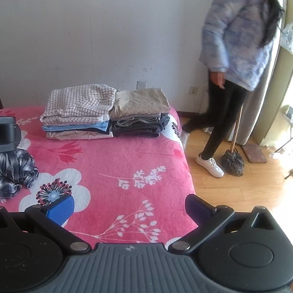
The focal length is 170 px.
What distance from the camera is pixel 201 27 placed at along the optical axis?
1.127m

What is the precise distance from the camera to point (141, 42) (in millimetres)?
1220

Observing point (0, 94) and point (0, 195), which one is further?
point (0, 94)

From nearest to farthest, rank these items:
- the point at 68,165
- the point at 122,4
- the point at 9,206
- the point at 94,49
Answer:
the point at 9,206 → the point at 68,165 → the point at 122,4 → the point at 94,49

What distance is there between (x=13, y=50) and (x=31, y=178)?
56.73 inches

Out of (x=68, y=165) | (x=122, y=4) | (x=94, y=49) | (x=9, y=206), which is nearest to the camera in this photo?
(x=9, y=206)

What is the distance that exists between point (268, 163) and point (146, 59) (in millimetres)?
1383

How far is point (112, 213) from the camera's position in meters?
0.451

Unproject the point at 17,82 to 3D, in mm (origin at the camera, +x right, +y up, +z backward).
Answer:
(-1260, 663, -1302)

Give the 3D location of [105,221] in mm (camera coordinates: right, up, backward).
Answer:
(-108, -203, -433)

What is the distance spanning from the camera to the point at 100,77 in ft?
4.596

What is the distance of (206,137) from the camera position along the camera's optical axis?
4.837 feet

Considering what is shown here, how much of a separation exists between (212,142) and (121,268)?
1.162m

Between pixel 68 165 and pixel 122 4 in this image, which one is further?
pixel 122 4

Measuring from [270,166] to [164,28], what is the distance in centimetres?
143.9

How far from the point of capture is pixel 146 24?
1123 millimetres

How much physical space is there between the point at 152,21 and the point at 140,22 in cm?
9.3

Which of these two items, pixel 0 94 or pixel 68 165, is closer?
pixel 68 165

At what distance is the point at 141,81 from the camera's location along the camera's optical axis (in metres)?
1.454

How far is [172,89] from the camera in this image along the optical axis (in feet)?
4.977

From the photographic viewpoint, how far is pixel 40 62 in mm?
1223

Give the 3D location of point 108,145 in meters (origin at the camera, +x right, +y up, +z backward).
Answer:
(-0.143, 0.006, -0.644)

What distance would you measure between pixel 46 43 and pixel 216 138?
1531 millimetres
